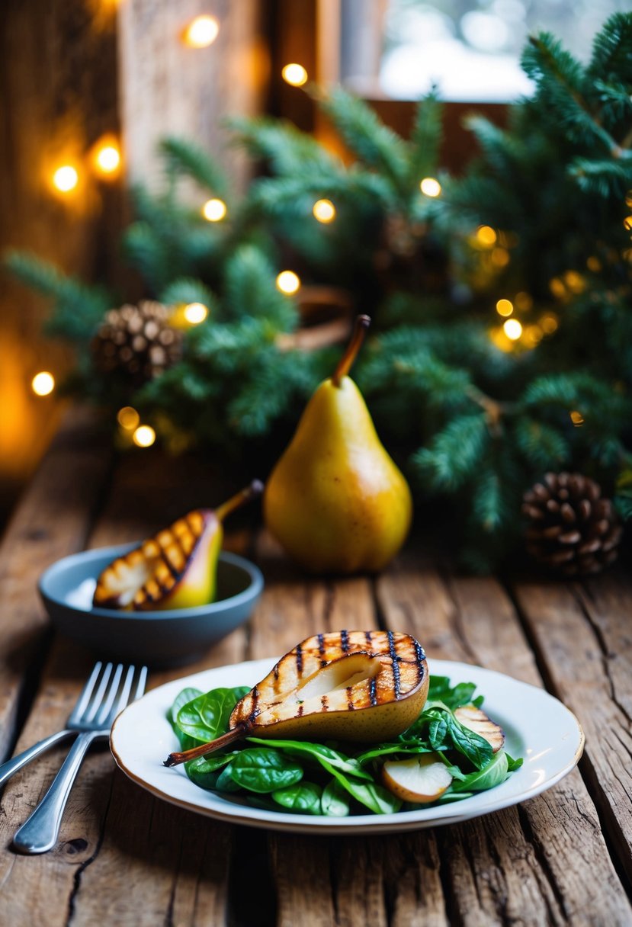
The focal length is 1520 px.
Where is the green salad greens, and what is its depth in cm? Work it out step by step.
Location: (336, 762)
Opposite edges: (181, 748), (520, 759)
Size in pixels = √((520 - 181)² + (759 - 748)²) = 339 px
Physical size ≈ 15.1 cm
Depth = focal length × physical size / size in pixels = 1520 × 15.1 / 339 = 67.7 cm
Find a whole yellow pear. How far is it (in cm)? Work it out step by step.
Location: (338, 483)
Opposite edges: (338, 572), (360, 316)
Size in pixels = √((360 - 338)² + (572 - 316)²) = 257 px
Physical size ≈ 15.8 cm
Depth = focal length × physical size / size in pixels = 1520 × 15.8 / 257 = 93.4 cm
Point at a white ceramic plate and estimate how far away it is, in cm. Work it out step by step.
Location: (503, 704)
Opposite edges: (114, 755), (581, 748)
Size in pixels = √((581 - 114)² + (755 - 748)²) = 467 px
Physical size ≈ 21.5 cm
Depth = focal length × physical size / size in pixels = 1520 × 21.5 / 467 = 70.0 cm
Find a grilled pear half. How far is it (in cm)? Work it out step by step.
Location: (334, 691)
Opposite edges: (165, 762), (426, 664)
Size in pixels = √((426 - 165)² + (762 - 664)²) = 279 px
Physical size ≈ 12.6 cm
Depth = focal length × physical size / size in pixels = 1520 × 12.6 / 279 = 68.6 cm
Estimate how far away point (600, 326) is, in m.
1.018
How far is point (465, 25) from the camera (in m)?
1.352
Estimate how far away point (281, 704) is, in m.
0.689
